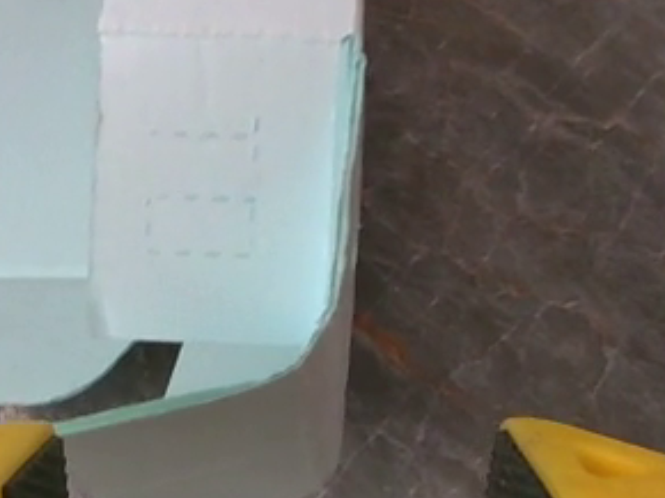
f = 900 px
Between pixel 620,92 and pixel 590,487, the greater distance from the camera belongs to pixel 620,92.
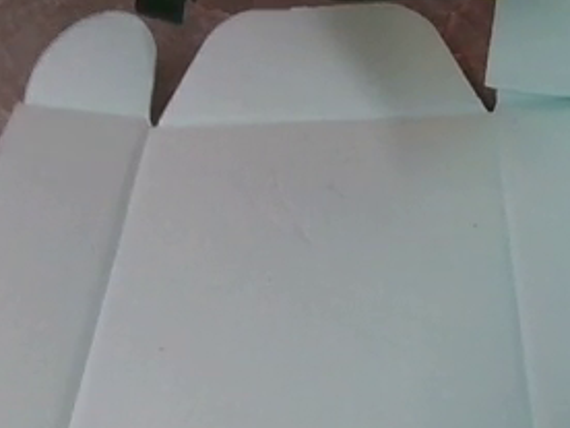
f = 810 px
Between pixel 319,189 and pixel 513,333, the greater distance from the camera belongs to pixel 319,189.
